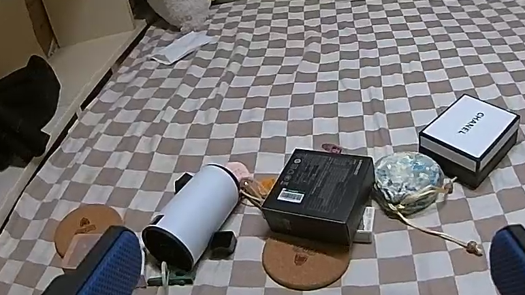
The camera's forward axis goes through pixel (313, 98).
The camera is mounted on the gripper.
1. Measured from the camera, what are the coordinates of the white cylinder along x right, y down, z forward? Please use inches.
(-4.9, 4.4, 17.1)
